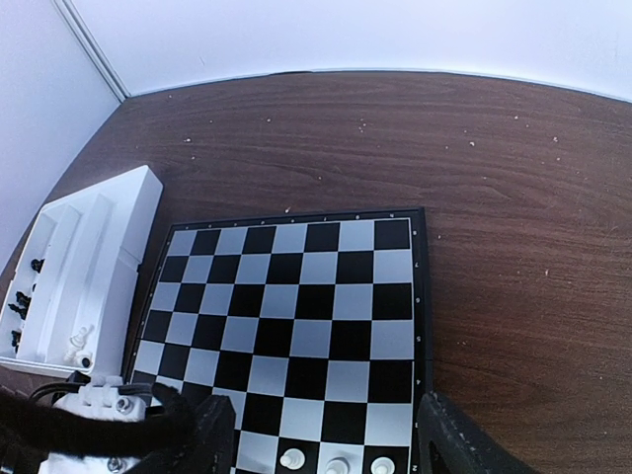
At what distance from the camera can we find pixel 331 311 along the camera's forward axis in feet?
0.87

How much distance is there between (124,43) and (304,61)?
0.45 meters

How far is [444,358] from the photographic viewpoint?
0.24 metres

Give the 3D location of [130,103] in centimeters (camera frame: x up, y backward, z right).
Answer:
(31.4, -67.5, -45.7)

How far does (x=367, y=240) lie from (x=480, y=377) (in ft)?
0.50

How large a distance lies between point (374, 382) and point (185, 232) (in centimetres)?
25.5

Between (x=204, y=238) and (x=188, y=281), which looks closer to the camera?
(x=188, y=281)

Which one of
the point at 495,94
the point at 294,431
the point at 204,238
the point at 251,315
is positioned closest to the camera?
the point at 294,431

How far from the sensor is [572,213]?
273 mm

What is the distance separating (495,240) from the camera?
0.923ft

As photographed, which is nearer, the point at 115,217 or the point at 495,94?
the point at 495,94

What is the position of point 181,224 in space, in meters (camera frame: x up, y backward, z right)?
(0.011, -0.362, -0.160)

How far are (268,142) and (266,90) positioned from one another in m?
0.15

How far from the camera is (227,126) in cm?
48.2

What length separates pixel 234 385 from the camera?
24.6 cm

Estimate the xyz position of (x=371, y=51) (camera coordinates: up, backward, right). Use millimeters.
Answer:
(294, -483, 82)

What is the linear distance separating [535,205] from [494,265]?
0.281 feet

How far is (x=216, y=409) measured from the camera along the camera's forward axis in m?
0.08

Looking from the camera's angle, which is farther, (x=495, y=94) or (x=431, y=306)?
(x=495, y=94)

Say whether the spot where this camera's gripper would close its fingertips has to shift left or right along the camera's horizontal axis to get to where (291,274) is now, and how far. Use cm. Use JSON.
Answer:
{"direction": "left", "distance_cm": 2.7}

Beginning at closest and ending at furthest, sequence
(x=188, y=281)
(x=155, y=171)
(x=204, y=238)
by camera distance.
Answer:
(x=188, y=281) < (x=204, y=238) < (x=155, y=171)

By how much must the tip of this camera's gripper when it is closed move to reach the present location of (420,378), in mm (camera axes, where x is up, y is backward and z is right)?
(-50, -127, 70)

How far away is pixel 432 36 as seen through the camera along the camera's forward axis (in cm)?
42.3

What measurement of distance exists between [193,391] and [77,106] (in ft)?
2.48

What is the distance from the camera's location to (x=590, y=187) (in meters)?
0.28

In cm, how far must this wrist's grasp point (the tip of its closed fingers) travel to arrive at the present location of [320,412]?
15.0

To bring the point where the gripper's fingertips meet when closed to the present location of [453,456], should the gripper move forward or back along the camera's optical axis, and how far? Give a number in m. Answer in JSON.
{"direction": "back", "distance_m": 0.024}
